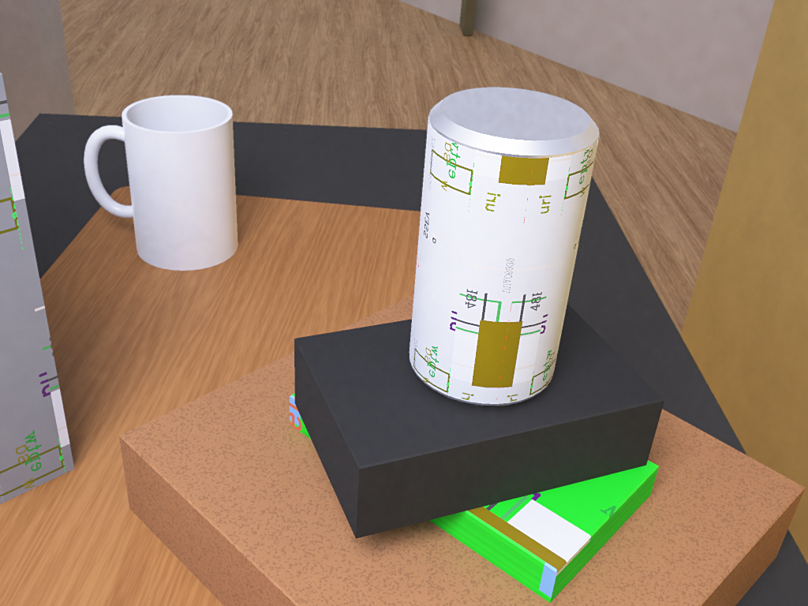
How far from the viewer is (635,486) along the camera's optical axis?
40.1 cm

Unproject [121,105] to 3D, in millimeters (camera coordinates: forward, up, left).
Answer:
(2676, 603, 860)

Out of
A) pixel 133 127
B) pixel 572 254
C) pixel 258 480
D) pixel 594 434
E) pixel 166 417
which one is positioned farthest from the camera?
pixel 133 127

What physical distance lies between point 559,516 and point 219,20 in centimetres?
349.7

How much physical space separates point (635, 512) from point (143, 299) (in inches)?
15.24

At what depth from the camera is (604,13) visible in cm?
310.9

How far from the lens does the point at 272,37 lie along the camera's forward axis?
3390 mm

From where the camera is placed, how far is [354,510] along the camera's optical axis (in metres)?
0.358

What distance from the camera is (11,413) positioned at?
0.443 meters

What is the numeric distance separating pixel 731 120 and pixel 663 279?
1105 mm

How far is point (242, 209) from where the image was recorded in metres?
0.771

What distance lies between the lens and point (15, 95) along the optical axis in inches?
82.37

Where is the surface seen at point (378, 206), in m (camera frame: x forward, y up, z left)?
(0.795, 0.088, 0.023)

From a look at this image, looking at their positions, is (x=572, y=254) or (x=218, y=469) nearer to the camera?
(x=572, y=254)

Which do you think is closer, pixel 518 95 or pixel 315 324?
pixel 518 95

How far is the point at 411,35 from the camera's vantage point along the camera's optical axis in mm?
3542

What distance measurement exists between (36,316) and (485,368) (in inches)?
8.85
